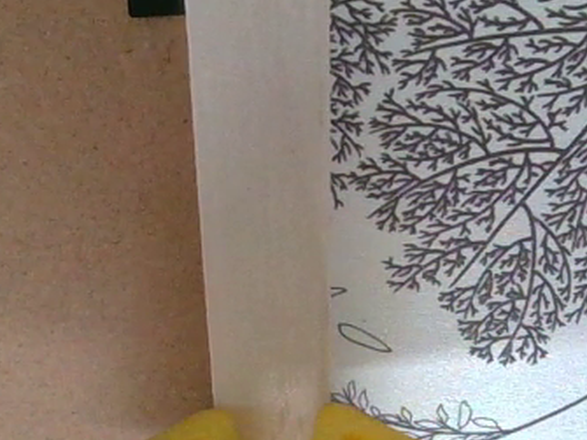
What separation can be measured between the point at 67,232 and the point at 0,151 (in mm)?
14

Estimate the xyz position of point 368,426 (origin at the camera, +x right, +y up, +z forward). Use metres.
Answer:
(0.009, -0.025, 0.086)

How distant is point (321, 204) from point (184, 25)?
29 millimetres

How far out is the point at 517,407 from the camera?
111 millimetres

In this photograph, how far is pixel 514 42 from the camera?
0.291 feet

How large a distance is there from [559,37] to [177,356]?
69 millimetres

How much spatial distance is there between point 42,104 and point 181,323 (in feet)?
0.12

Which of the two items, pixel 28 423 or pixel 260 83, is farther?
pixel 28 423

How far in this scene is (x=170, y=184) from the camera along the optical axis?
92 millimetres

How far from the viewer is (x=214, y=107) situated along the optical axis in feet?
0.27

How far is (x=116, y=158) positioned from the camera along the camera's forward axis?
0.296ft

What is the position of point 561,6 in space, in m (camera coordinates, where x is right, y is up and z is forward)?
(0.034, 0.027, 0.087)

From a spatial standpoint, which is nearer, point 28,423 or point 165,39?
point 165,39

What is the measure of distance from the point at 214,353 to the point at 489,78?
5.2 centimetres

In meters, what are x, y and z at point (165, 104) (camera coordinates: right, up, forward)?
(-0.017, 0.015, 0.088)

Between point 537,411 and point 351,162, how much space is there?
0.05 metres

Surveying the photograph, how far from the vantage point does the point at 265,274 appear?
8.9cm

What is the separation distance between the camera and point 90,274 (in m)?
0.10

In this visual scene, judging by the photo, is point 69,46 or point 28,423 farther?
point 28,423

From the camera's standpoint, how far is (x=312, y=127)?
0.09 metres

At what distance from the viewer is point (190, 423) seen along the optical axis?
86 mm
